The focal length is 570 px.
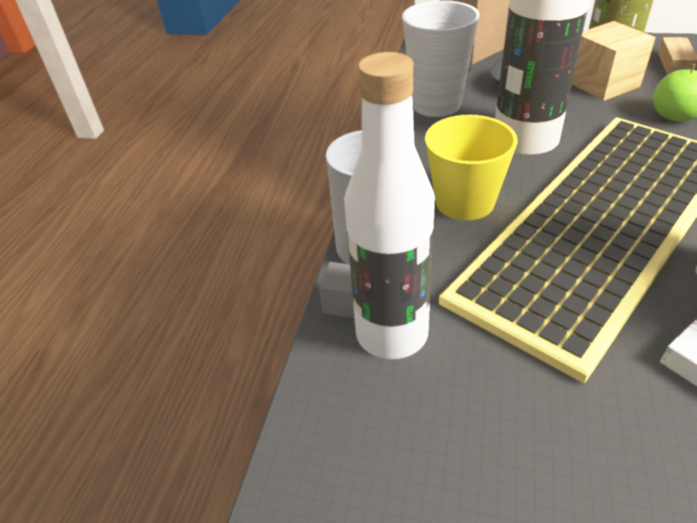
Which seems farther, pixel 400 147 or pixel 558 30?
pixel 558 30

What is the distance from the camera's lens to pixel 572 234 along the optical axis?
1.708ft

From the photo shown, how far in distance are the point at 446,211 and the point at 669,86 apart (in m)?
0.314

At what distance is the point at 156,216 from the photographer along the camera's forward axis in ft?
5.524

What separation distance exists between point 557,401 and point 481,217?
0.214 m

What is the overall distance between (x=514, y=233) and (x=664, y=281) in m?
0.132

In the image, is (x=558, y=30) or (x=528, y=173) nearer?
(x=558, y=30)

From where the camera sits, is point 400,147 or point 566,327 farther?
point 566,327

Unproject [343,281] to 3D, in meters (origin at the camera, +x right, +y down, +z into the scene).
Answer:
(-0.004, 0.016, 0.476)

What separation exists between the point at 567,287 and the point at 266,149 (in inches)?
61.39

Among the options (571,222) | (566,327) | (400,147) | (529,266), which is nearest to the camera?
(400,147)

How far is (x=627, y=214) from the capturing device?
535 mm

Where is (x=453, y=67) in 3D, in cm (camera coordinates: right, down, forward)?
(12.3, -22.8, 66.8)

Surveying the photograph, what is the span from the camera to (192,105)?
2.168 metres

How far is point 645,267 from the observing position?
1.597 ft

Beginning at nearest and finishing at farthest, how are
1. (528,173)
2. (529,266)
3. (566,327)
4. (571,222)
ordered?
1. (566,327)
2. (529,266)
3. (571,222)
4. (528,173)

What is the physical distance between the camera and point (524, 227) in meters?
0.531

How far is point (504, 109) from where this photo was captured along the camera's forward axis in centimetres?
63.0

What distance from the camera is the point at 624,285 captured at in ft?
1.546

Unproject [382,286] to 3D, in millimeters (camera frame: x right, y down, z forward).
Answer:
(24, 17, 397)

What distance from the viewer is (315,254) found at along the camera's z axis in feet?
4.976

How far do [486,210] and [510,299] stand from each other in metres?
0.127

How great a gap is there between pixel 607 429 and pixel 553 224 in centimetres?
20.3
